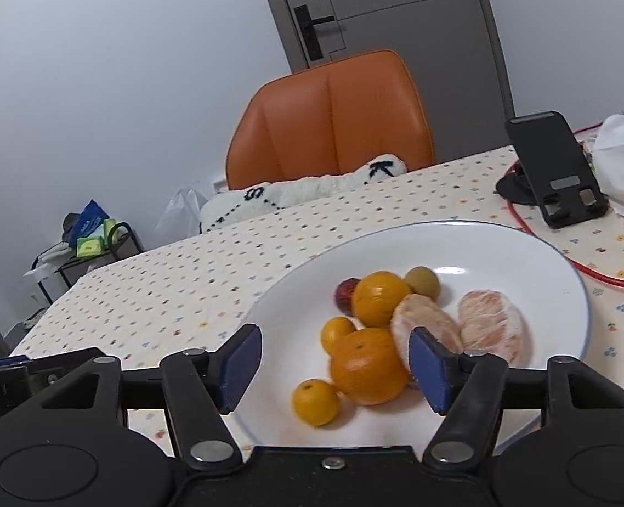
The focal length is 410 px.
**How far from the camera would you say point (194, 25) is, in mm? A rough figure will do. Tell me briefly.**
Looks like 1467 mm.

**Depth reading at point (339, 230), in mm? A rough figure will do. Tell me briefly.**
About 427 mm.

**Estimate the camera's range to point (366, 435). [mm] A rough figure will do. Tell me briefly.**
About 193 mm from the camera.

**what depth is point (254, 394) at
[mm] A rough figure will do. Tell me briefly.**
Maybe 214 mm.

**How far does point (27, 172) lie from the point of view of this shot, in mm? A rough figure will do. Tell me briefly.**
About 1789 mm from the camera.

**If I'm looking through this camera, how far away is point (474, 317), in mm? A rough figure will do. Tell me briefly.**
Roughly 217 mm.

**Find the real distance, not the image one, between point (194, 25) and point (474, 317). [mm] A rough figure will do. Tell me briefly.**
Roughly 1693 mm.

